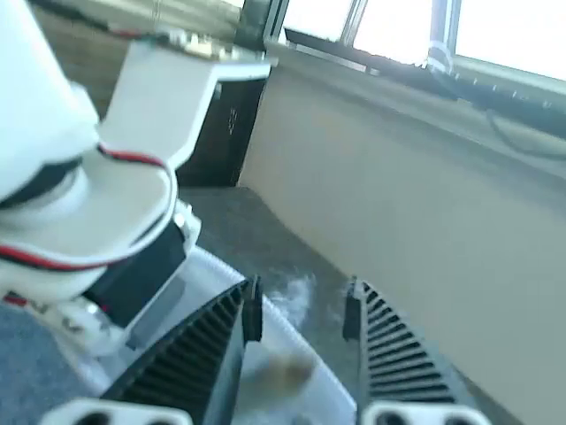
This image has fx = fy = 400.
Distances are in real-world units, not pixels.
Operator: What's the straight distance from pixel 358,75 over to pixel 486,330?
Robot: 325mm
Operator: Estimate the distance from the camera to pixel 309,271.
Robot: 533mm
Operator: What's the depth to pixel 217,308?
Robot: 106mm
Operator: Estimate depth: pixel 358,75.
Robot: 493mm
Operator: hey which is further back, pixel 394,155 or pixel 193,195
Robot: pixel 193,195
Operator: Depth reading at pixel 486,330?
Robot: 419mm
Operator: Pixel 263,172 is how far from the camera?
Robot: 673mm
